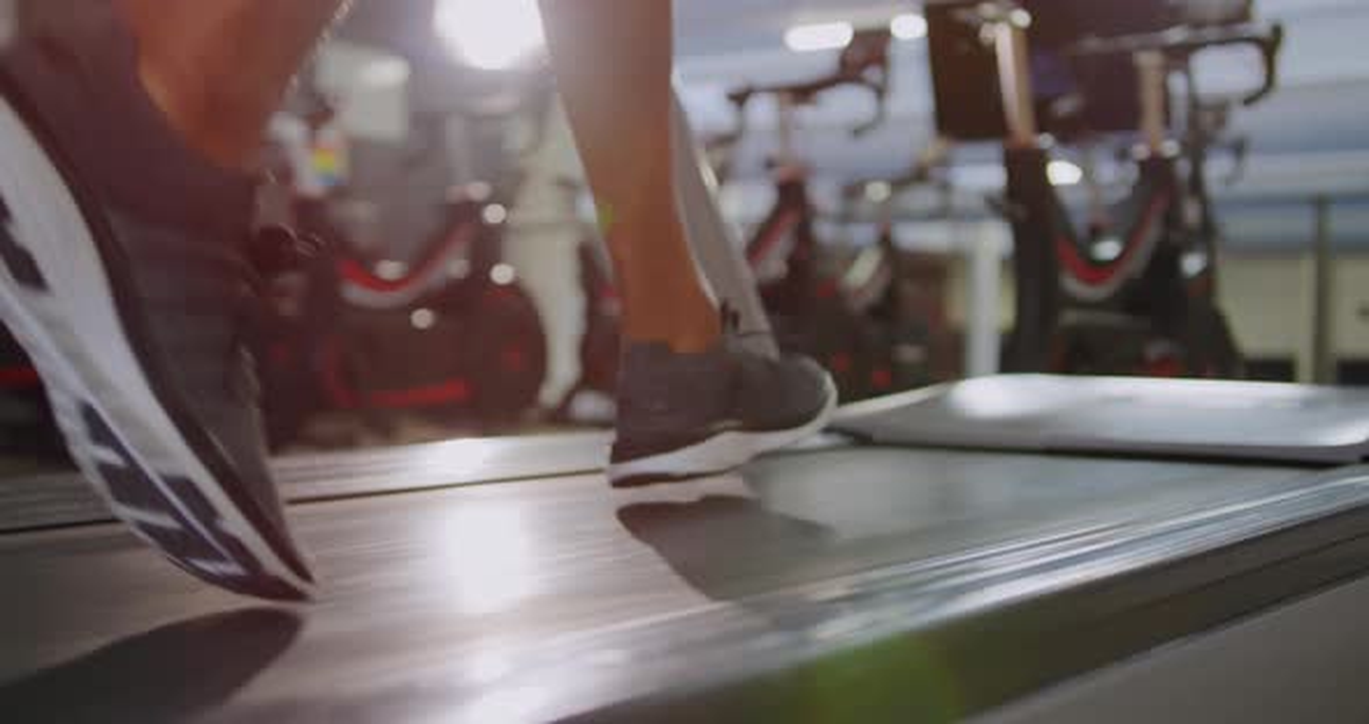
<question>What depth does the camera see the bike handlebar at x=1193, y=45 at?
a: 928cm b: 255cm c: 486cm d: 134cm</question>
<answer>c</answer>
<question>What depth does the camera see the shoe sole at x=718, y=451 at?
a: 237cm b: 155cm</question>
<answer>a</answer>
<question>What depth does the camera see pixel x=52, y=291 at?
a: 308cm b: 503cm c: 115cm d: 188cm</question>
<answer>d</answer>
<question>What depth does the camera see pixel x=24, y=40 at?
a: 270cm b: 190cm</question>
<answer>b</answer>
